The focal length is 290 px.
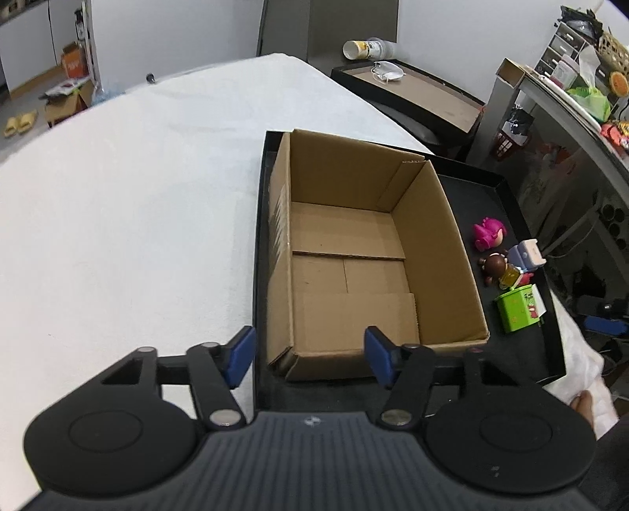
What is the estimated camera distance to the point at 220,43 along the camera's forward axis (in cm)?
122.7

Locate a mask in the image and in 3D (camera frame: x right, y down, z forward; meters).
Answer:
(388,71), at (0.228, -0.560, 0.705)

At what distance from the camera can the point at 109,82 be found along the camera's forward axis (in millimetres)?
986

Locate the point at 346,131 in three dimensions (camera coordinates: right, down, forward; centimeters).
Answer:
(6.0, -22.1, 45.7)

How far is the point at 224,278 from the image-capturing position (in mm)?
284

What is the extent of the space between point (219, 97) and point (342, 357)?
50.0 cm

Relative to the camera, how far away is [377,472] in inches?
1.68

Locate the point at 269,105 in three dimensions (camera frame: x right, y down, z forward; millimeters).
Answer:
(-74, -280, 463)

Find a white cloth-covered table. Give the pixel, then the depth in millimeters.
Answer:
(118, 197), 310 millimeters

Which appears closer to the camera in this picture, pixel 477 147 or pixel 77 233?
pixel 77 233

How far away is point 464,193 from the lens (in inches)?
16.72

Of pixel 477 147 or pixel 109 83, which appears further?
pixel 109 83

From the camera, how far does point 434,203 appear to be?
27.3 cm

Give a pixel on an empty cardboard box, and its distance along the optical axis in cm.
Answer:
[354, 252], 31.3 cm

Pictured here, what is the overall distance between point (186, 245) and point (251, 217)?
3.21 inches

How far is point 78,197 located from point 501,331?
1.959 feet

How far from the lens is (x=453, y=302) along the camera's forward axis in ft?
0.78

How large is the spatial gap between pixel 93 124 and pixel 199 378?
55.1 centimetres

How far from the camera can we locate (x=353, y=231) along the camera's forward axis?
1.072 ft

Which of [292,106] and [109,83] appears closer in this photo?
[292,106]

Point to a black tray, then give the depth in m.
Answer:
(507, 197), 0.426 m
